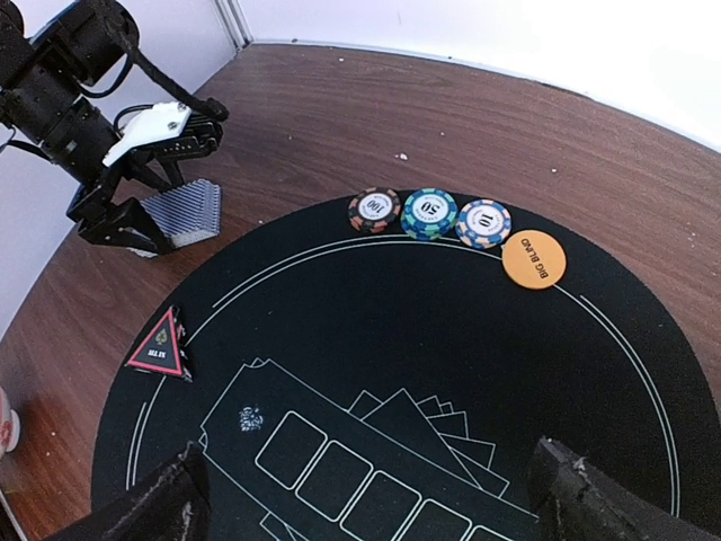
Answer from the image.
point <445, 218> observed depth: 11.0 inches
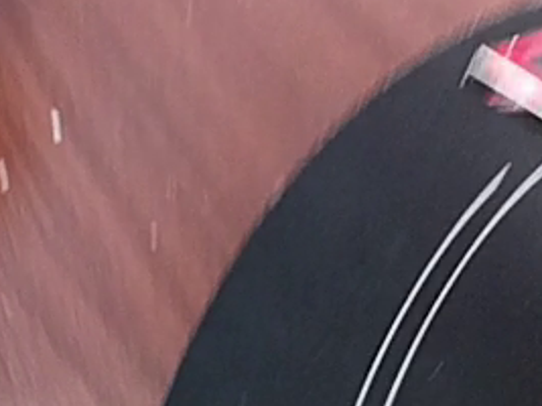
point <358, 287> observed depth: 7.1 inches
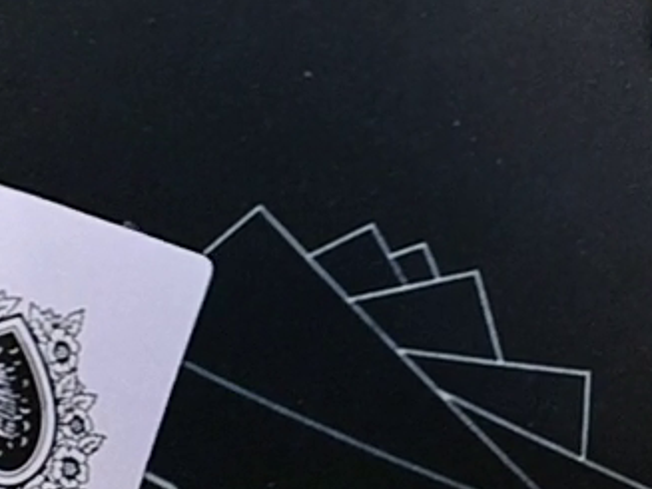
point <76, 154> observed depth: 5.1 inches
